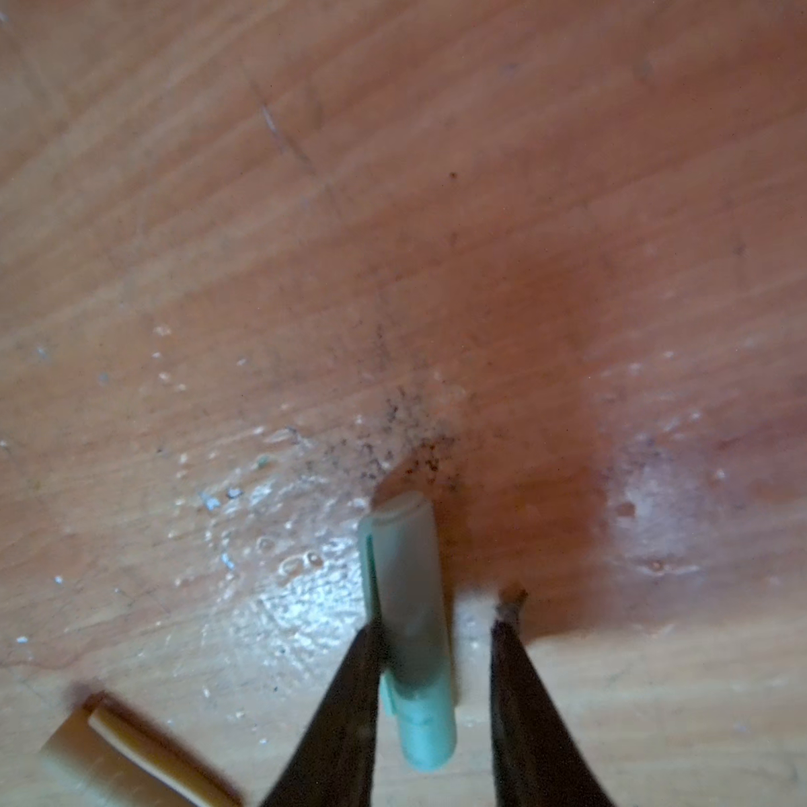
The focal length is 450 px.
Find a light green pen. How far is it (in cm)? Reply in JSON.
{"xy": [398, 530], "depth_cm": 8.8}
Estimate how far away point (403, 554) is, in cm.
8.9
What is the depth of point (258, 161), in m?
0.08
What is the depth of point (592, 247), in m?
0.08
